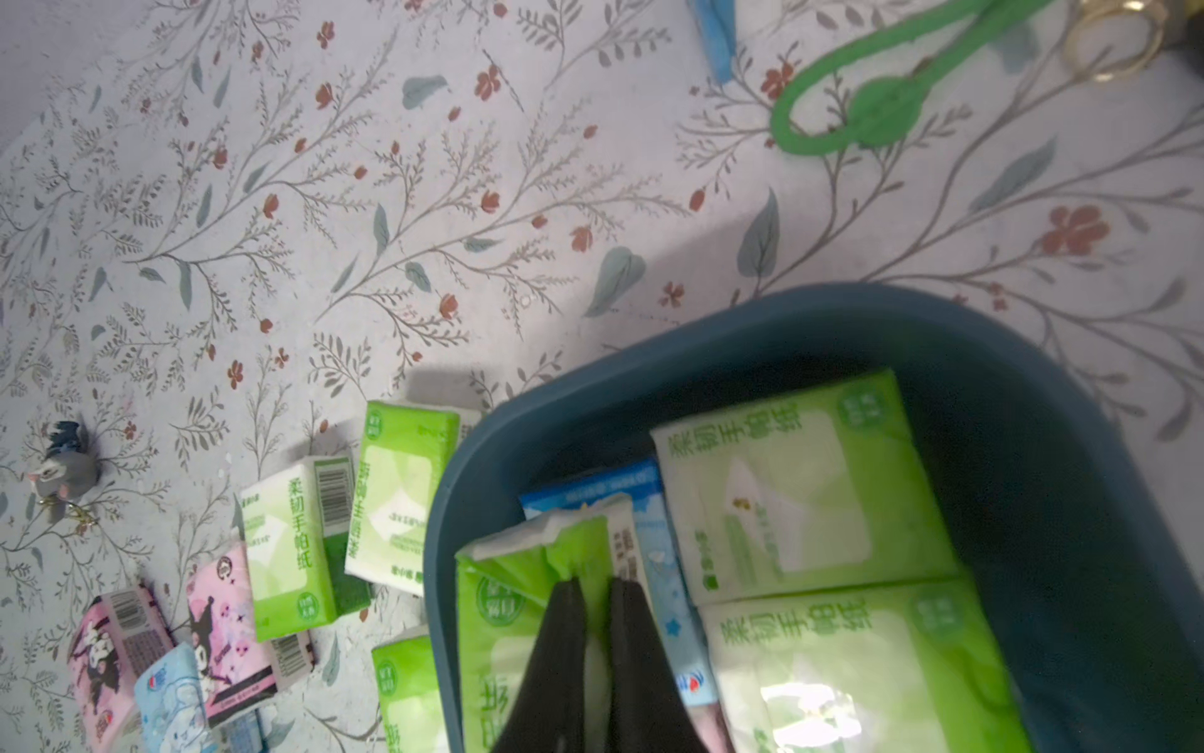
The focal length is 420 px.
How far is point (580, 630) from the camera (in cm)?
7.7
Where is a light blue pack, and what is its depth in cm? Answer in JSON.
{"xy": [637, 479], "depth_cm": 14.0}
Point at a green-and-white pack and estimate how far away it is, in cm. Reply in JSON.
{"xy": [796, 482], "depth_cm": 12.1}
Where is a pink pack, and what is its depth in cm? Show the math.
Position in the image: (248, 670)
Edges: (195, 574), (270, 697)
Apparent size = sqrt((270 - 195)^2 + (697 - 574)^2) = 144 px
Real size ≈ 7.6 cm
Depth = focal length * real size / apparent size = 420 * 7.6 / 144 = 22.2 cm
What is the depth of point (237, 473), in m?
0.27
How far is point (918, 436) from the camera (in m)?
0.13
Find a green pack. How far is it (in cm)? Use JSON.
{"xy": [855, 667], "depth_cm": 11.3}
